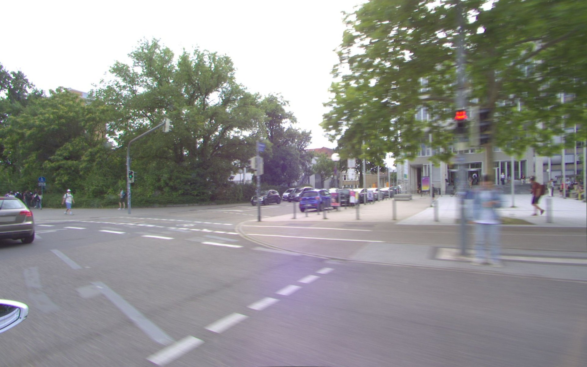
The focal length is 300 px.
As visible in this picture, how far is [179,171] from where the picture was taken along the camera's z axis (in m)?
31.2

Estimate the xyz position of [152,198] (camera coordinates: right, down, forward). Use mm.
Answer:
(-13366, 814, 28381)

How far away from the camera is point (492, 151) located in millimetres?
10925

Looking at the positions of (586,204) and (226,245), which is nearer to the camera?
(226,245)

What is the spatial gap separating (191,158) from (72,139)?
12284mm

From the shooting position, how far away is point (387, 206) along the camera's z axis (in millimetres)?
25878

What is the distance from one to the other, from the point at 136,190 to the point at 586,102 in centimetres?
3050

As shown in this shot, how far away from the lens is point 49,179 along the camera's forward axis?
31964mm

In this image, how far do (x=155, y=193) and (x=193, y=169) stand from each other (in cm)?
437

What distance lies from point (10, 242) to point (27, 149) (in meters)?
28.6

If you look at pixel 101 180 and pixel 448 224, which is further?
pixel 101 180

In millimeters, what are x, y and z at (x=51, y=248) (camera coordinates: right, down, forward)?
(-6721, 1587, 8318)

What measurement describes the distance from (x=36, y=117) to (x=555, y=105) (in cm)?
4000

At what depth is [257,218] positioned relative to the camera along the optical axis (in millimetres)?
17708

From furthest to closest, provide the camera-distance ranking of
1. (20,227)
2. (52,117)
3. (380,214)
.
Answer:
1. (52,117)
2. (380,214)
3. (20,227)

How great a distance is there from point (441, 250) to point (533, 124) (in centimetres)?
926

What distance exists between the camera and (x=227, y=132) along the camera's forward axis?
34590mm

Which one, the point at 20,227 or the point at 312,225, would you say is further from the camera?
the point at 312,225

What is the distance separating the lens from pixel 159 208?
2726cm

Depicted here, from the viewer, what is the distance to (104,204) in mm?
27266

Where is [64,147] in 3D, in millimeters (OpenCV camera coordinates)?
(-23317, -4020, 30463)

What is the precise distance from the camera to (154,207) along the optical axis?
28071mm

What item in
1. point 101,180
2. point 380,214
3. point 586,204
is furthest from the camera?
point 101,180
